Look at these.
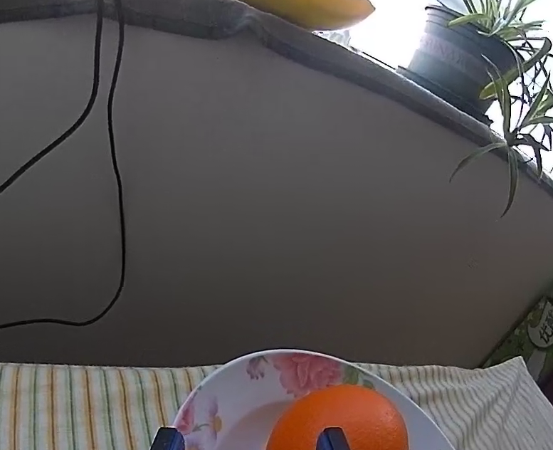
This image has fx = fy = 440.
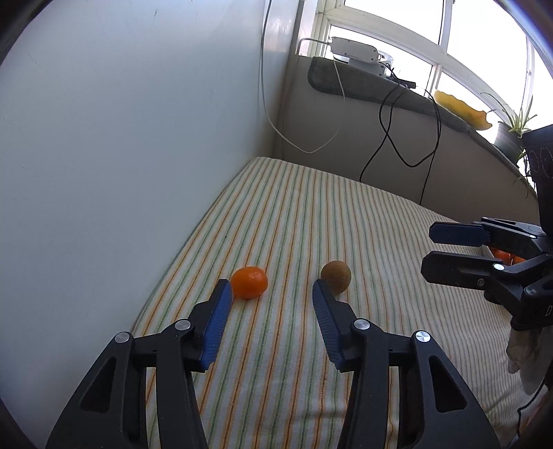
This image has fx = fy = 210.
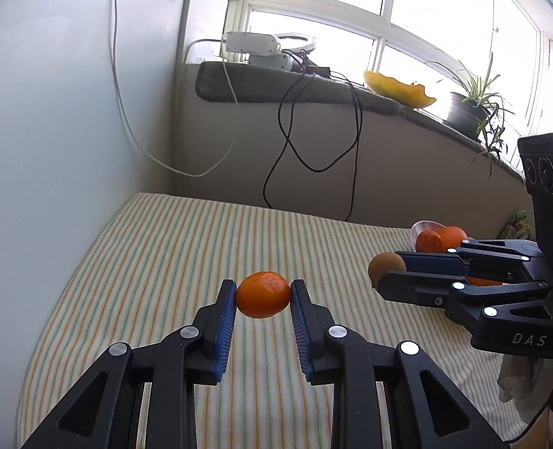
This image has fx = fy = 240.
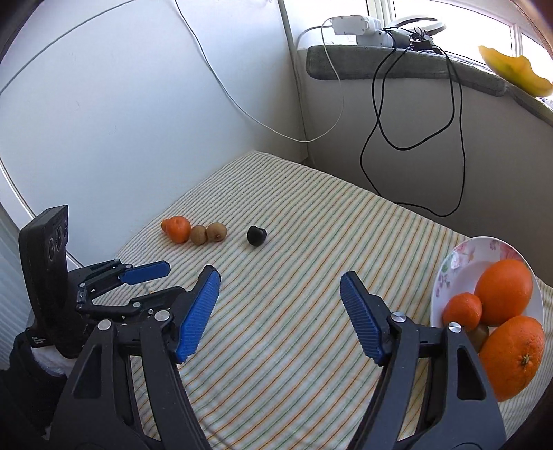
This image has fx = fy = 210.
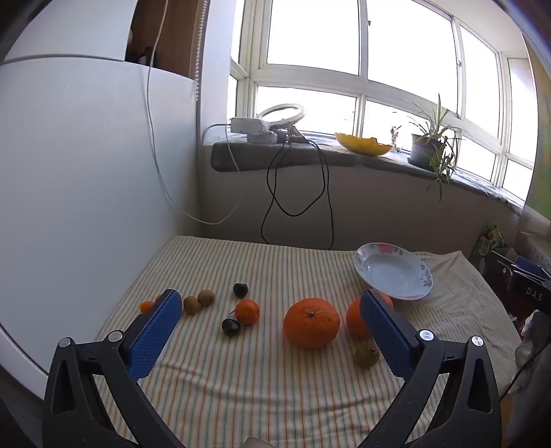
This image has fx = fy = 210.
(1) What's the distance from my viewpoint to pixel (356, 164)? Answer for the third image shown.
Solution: 509 mm.
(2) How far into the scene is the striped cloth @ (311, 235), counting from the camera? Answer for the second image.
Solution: 213 mm.
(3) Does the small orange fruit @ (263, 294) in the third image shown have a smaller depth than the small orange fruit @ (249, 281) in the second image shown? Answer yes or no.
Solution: Yes.
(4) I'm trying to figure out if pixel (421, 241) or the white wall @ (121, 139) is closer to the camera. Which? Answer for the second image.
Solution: The white wall @ (121, 139).
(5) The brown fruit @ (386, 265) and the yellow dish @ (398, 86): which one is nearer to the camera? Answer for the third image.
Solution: The brown fruit.
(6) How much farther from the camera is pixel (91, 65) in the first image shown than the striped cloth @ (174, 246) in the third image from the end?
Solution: 41 mm.
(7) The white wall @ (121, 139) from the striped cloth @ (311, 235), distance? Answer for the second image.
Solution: 184 mm.
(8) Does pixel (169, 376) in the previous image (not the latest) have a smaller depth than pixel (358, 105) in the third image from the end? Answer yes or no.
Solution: Yes.
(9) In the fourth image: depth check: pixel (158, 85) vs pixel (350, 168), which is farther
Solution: Pixel (350, 168).
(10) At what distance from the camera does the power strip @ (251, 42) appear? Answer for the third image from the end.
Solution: 384 mm.
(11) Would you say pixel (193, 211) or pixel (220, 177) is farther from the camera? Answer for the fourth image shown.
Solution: Pixel (220, 177).
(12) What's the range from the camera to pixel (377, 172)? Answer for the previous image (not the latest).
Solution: 452 mm.
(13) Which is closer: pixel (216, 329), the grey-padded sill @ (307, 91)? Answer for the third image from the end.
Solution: Pixel (216, 329).
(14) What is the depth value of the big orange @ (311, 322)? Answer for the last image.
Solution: 233 mm.
